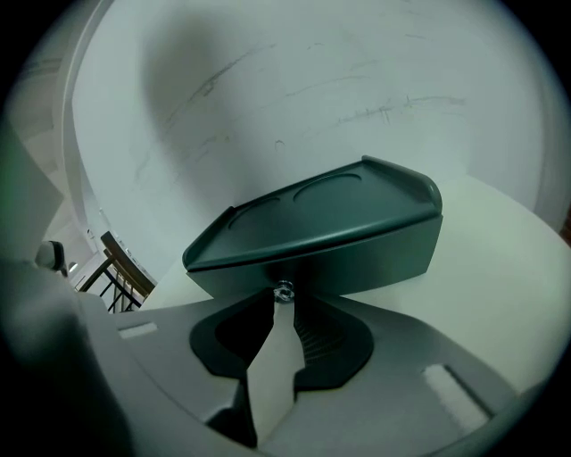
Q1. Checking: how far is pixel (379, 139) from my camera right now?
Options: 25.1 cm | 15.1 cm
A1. 15.1 cm

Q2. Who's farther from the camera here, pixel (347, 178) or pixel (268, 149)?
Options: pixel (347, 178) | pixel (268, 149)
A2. pixel (268, 149)

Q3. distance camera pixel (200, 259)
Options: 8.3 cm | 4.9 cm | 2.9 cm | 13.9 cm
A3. 13.9 cm

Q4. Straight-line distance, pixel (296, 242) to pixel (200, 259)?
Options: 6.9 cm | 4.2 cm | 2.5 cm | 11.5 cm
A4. 11.5 cm

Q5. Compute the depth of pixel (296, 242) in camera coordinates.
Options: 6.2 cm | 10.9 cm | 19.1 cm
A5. 10.9 cm

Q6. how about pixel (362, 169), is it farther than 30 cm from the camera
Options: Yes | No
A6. No

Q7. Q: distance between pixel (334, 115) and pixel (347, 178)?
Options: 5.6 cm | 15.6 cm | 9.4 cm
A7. 9.4 cm

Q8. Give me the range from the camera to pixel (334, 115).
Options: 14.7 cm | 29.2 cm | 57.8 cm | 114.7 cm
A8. 14.7 cm

